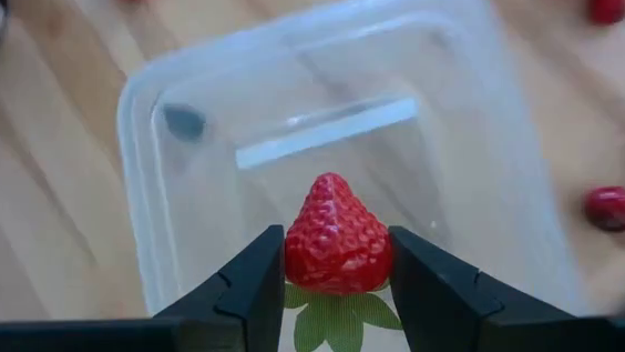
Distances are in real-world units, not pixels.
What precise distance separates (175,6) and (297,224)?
0.701 feet

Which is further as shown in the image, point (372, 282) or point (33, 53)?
point (33, 53)

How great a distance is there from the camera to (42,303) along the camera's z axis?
238 mm

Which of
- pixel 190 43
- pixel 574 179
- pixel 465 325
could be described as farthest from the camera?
pixel 190 43

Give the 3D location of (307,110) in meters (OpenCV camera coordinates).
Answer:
(-0.003, -0.040, 0.224)

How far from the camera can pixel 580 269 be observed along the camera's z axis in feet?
0.635

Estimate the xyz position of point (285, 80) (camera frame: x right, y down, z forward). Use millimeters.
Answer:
(-17, -60, 229)

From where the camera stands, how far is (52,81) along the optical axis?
254 millimetres

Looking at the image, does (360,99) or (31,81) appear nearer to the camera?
(360,99)

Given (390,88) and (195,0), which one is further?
(195,0)

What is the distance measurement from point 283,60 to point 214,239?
0.121 m

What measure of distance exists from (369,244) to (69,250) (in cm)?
23.1

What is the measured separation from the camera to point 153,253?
0.229 m

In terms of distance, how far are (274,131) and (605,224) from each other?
19.3 cm

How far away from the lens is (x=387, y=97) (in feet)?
0.716

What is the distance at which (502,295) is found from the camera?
0.065 metres

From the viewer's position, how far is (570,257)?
0.195 m

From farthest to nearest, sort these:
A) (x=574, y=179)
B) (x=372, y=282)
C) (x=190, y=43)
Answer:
(x=190, y=43) > (x=574, y=179) > (x=372, y=282)

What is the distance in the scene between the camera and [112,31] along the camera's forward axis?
25.2 cm

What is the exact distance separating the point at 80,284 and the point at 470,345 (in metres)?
0.253

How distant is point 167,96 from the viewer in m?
0.240

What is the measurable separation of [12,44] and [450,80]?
309mm

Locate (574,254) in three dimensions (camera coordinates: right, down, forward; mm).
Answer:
(142, 43, 195)
